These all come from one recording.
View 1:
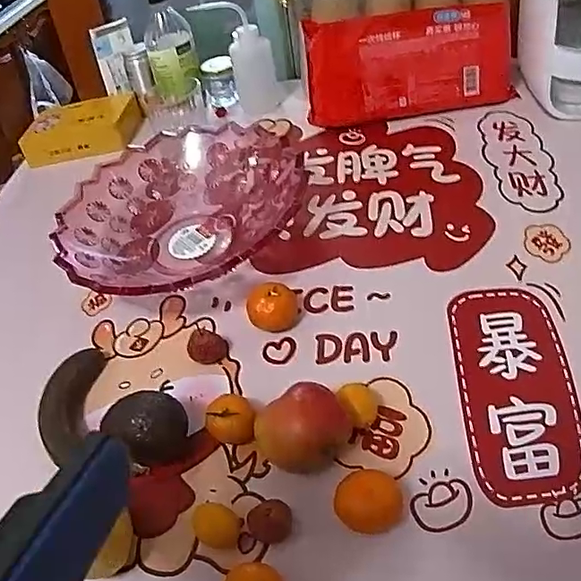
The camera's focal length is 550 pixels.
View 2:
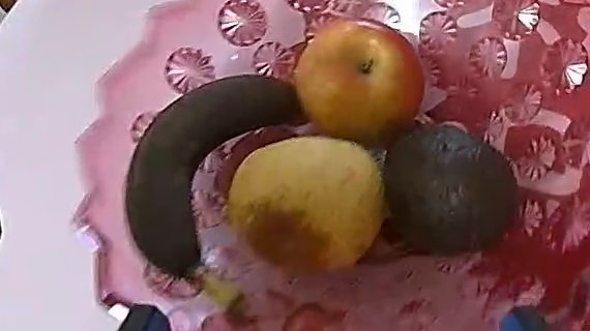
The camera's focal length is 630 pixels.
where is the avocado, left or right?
right
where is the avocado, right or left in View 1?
left
